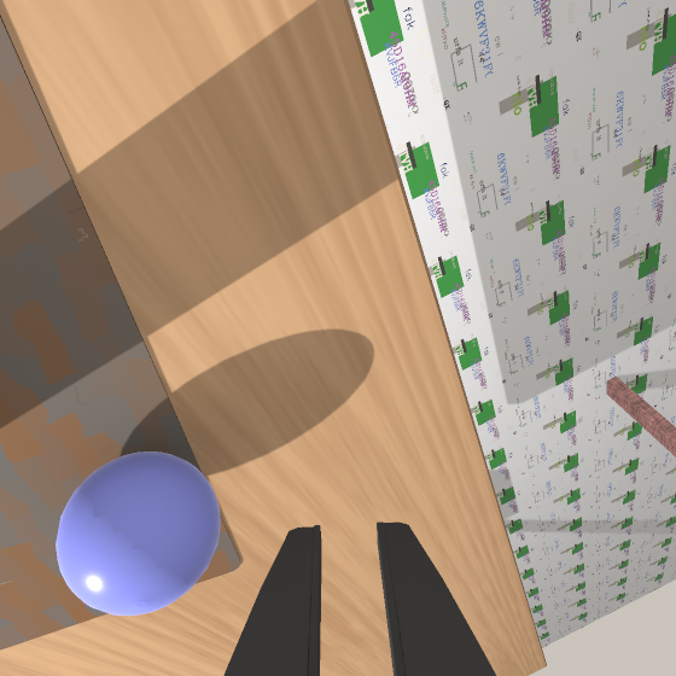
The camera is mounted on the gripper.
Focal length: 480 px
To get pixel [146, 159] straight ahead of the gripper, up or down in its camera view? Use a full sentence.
Aiming the end effector at pixel [146, 159] requires, in the camera image, a move up.

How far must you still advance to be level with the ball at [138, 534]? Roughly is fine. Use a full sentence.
For the fingertips to be even with the ball at [138, 534], the arm must advance 6 centimetres.

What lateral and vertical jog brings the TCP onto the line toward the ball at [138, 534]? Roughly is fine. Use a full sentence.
The lateral and vertical move bringing the gripper in line with the ball at [138, 534] is 8 centimetres to the left and 5 centimetres down.

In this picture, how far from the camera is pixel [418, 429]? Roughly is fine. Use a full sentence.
In camera coordinates, pixel [418, 429] has a depth of 29 centimetres.

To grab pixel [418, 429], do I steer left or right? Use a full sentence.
Relative to the end effector, pixel [418, 429] falls on the right.

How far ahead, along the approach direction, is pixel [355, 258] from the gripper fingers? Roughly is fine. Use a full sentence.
Counting only the direction the gripper points, pixel [355, 258] is ahead of the jaw tips by 12 centimetres.

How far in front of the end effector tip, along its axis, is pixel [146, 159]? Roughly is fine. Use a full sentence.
In the pointing direction, the distance still to close between the jaws and pixel [146, 159] is 8 centimetres.

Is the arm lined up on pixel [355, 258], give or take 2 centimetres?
No

